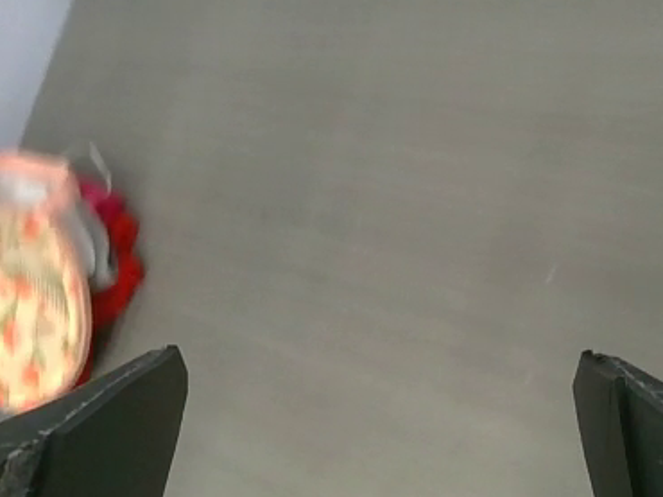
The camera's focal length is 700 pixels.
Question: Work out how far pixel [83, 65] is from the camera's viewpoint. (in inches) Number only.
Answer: 31.9

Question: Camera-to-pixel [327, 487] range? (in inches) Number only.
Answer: 18.7

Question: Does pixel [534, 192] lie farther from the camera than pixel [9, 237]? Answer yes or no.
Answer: No.

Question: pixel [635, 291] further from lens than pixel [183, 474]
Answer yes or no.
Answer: No.

